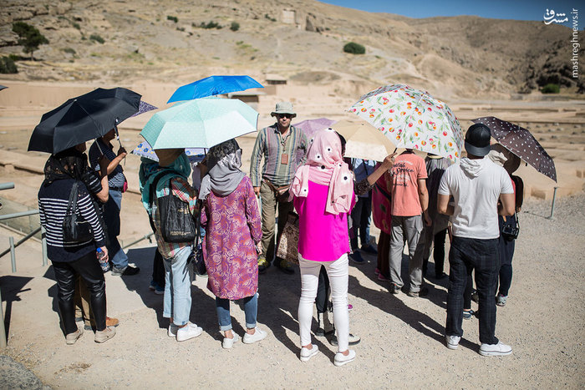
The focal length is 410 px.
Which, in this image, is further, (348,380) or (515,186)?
(515,186)

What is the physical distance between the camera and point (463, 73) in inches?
2454

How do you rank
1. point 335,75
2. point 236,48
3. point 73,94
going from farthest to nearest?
point 236,48 > point 335,75 > point 73,94

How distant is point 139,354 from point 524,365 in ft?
10.8

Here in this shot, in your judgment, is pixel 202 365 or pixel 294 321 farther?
pixel 294 321

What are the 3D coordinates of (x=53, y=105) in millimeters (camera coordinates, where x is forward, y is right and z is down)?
(28391, -16588, -6195)

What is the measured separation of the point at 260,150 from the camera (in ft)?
16.5

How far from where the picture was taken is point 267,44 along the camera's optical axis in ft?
209

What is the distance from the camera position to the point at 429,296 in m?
4.77

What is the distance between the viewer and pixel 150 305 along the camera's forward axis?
4.36m

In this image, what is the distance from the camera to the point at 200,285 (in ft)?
15.9

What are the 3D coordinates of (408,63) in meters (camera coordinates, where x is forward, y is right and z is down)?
(60.03, 16.96, -19.22)

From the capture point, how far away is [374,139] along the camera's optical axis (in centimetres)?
467

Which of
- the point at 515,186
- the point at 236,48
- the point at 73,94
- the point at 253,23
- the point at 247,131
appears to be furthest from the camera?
the point at 253,23

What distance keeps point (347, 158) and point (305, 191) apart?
248 cm

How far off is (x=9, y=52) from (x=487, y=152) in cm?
5459

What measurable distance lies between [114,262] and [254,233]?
101 inches

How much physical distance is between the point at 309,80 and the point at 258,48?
21.2 m

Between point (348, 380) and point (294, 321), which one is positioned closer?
point (348, 380)

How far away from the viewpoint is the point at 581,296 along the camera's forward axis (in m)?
4.70

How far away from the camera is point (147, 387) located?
312 centimetres

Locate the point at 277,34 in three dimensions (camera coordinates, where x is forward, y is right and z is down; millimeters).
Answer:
(69500, -2622, -27214)

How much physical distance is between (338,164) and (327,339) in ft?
5.68
